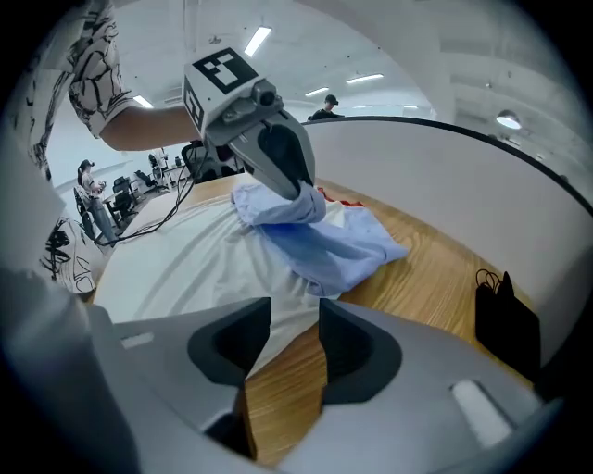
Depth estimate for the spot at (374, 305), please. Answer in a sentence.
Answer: The z-distance from the camera to the spot at (374, 305) is 14.8 centimetres.
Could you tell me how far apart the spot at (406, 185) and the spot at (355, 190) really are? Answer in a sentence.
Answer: A straight line from the spot at (406, 185) to the spot at (355, 190) would be 18.0 centimetres long.
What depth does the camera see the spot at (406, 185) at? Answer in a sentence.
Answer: In camera coordinates, the spot at (406, 185) has a depth of 31.1 centimetres.
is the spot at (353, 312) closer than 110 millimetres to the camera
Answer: Yes
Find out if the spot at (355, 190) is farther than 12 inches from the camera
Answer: Yes
